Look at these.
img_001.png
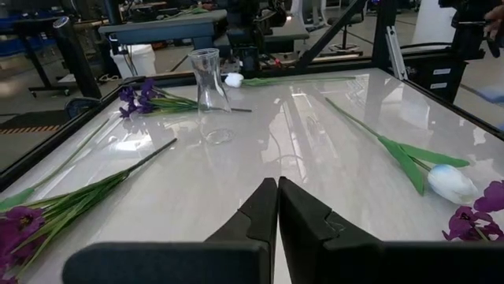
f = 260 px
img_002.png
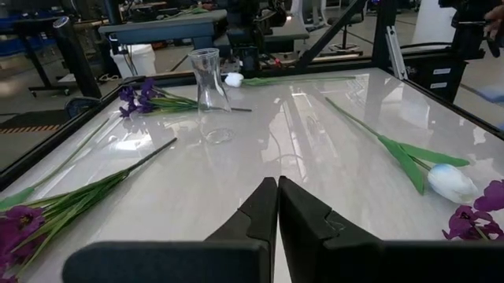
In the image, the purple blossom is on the right.
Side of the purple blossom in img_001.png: right.
